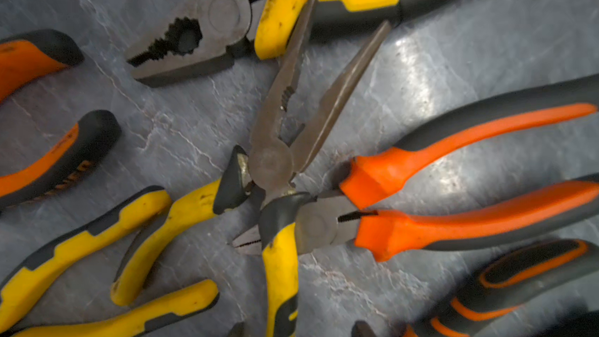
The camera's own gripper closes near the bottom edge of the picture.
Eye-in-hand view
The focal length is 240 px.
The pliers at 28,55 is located 152 mm from the end effector's fingertips.
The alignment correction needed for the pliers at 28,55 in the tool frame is 109 mm left and 93 mm up.
